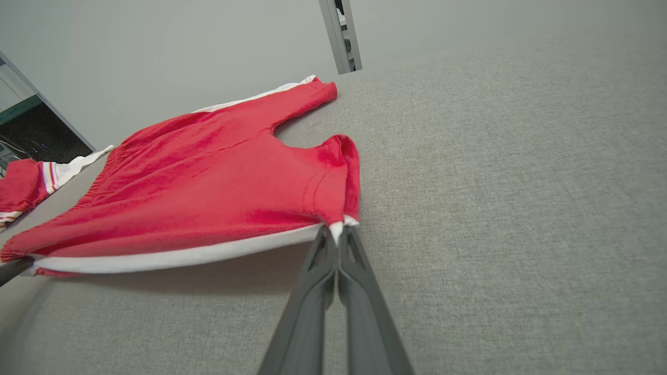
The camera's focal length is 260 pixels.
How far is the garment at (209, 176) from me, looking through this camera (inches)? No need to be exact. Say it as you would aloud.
Nine inches.
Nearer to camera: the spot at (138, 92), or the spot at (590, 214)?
The spot at (590, 214).
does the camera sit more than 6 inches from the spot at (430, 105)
Yes.
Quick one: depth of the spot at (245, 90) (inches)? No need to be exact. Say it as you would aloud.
Twenty-nine inches.
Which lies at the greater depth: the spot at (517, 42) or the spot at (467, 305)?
The spot at (517, 42).
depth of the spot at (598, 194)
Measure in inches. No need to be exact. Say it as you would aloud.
Five inches.
